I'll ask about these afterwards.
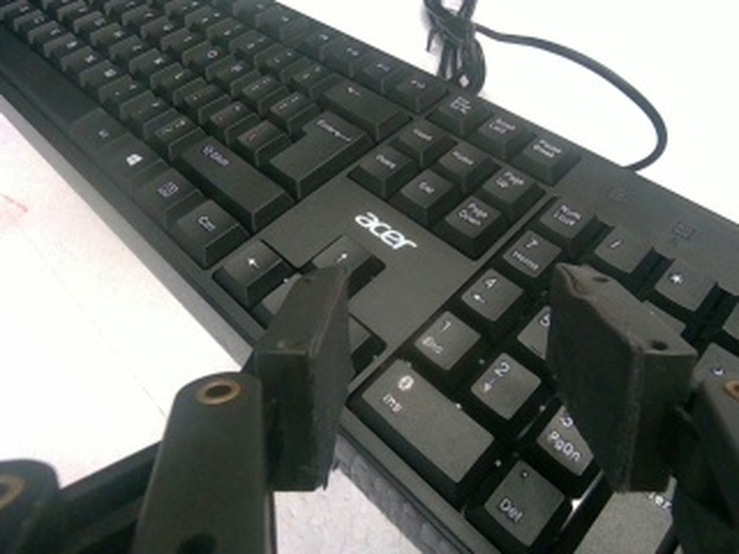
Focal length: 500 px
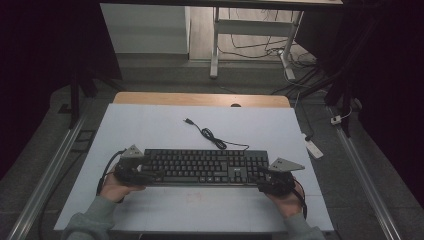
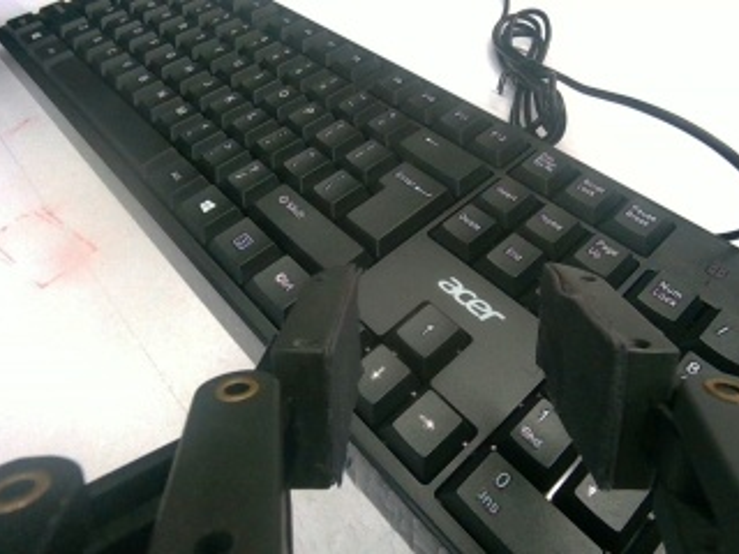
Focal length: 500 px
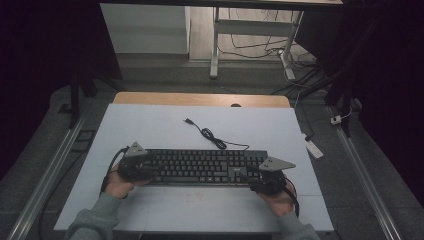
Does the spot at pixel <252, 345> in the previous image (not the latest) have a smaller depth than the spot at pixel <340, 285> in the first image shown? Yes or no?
No
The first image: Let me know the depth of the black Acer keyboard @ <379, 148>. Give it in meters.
0.180
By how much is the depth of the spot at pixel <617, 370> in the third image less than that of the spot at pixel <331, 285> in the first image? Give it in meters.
0.024
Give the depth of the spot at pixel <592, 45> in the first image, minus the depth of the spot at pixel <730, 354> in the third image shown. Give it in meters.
0.122
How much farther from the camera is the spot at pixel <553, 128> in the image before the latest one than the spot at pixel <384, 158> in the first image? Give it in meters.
0.028
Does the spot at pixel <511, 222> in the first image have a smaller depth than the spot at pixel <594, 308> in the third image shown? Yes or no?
No
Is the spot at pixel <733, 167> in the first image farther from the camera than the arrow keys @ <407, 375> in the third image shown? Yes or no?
Yes
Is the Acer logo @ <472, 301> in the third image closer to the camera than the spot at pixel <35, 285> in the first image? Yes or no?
Yes
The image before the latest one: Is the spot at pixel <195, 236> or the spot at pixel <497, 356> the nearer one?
spot at pixel <497, 356>
